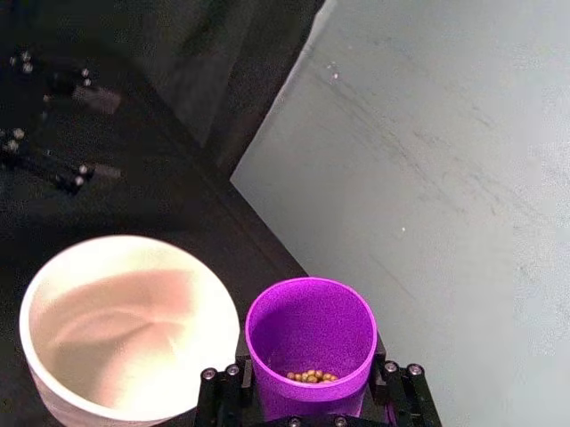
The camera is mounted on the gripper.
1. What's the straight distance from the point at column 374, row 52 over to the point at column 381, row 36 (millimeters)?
32
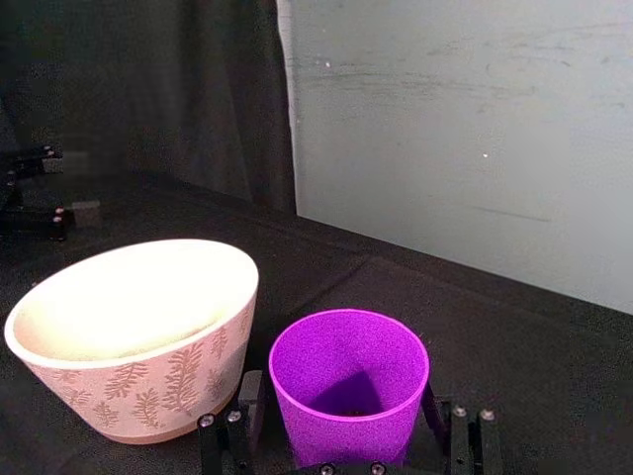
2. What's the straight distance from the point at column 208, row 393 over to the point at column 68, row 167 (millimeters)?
254
